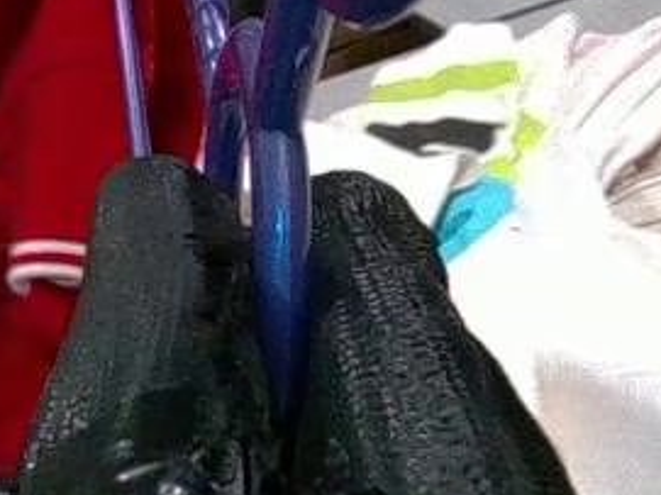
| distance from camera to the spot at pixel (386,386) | 3 inches |
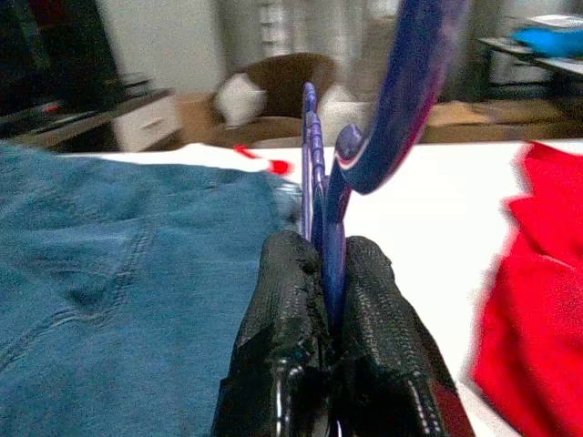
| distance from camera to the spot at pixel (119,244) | 12 inches |
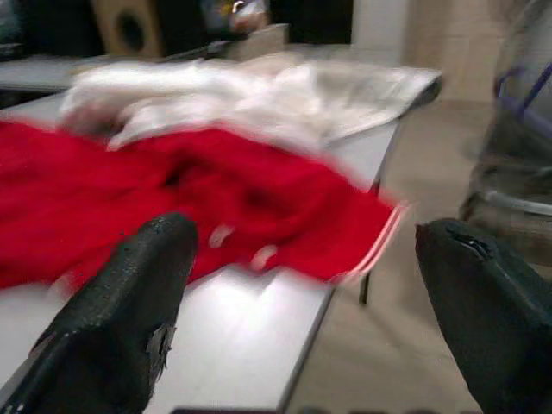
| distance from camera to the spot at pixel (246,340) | 8 inches |
